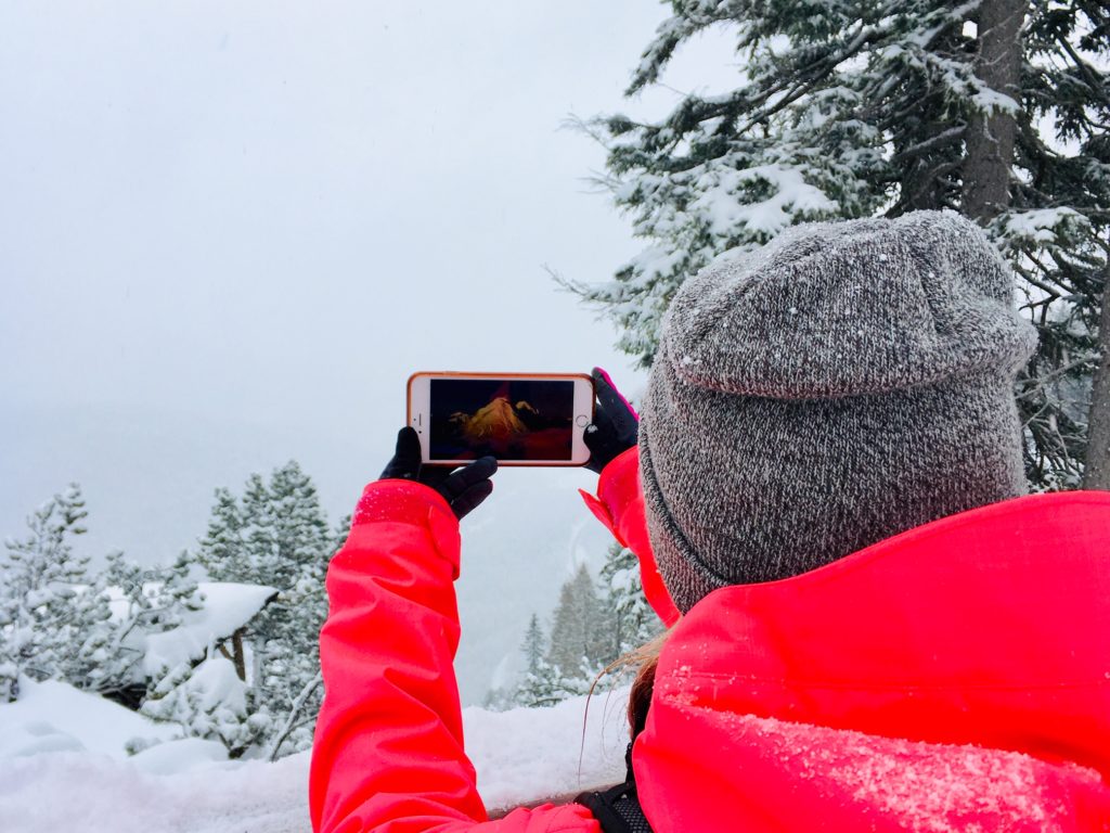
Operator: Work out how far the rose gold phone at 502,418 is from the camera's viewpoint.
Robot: Roughly 731 mm from the viewpoint.
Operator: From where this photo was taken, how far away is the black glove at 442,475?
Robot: Maybe 680 mm.
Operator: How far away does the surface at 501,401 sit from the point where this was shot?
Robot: I'd say 729 mm.
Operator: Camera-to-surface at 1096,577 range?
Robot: I'd say 309 mm.
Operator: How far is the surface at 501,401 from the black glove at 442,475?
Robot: Estimated: 90 mm.
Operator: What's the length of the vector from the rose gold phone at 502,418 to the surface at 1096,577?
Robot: It's about 493 mm.
